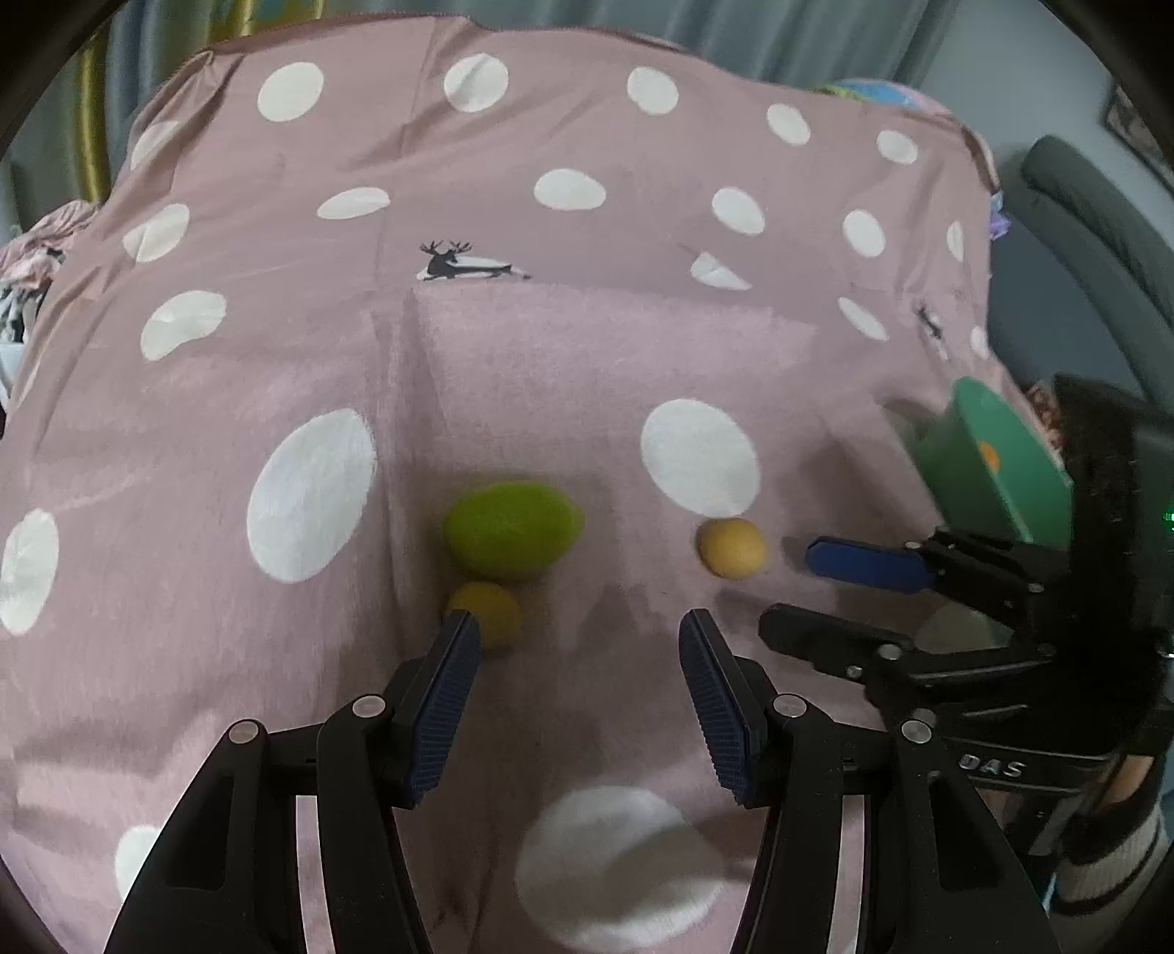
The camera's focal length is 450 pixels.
(1) When shrinking the frame from the right edge only, which survives the crop longest, the small yellow fruit near <731, 548> or the green fruit near <503, 531>?
a: the small yellow fruit b: the green fruit
Solution: b
(2) From the camera's view, is it untrue that the small yellow fruit near <731, 548> is not to the left of the green fruit near <503, 531>?
a: no b: yes
Solution: a
